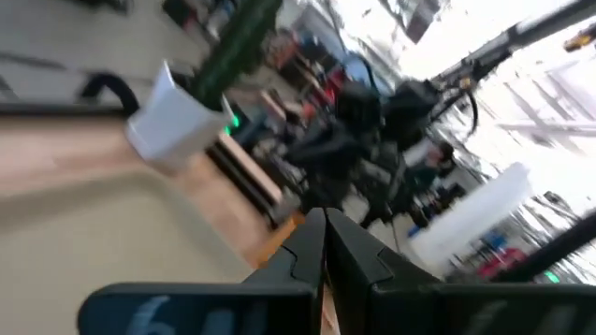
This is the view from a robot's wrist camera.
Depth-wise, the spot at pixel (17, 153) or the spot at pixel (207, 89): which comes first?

The spot at pixel (17, 153)

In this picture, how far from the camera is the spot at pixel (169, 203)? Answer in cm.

~47.4 cm

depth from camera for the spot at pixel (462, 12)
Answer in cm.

~381.8 cm

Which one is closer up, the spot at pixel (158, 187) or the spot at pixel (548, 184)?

The spot at pixel (158, 187)

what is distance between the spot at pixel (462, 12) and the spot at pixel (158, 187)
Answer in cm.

~453.2 cm

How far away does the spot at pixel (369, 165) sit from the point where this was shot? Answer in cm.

~37.1 cm

